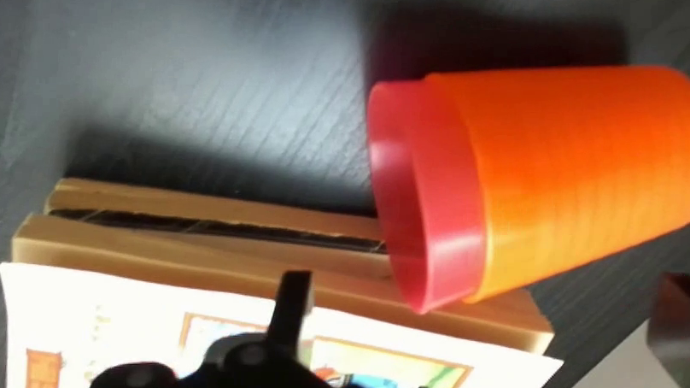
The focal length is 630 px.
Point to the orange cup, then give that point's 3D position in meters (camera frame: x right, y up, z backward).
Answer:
(587, 167), at (0.072, 0.008, -0.186)

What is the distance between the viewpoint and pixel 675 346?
5.59 inches

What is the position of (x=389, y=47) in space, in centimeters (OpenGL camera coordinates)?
(1.6, 5.3, -23.1)

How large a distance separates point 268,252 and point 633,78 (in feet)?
0.46

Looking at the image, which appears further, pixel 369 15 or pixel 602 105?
pixel 369 15

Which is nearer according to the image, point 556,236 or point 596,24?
point 556,236

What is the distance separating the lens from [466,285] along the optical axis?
188mm

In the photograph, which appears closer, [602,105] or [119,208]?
[602,105]

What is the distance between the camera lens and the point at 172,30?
8.75 inches

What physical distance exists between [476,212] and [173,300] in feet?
0.35

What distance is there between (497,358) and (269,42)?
0.468 ft

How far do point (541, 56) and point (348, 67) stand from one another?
73mm

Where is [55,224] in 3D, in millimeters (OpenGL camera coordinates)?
(-97, -10, -214)

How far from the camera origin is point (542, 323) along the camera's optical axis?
9.50 inches

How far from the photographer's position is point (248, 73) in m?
0.23

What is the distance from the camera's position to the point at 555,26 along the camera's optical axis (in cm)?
23.2

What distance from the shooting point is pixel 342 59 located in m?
0.23

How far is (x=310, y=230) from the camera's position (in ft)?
0.81
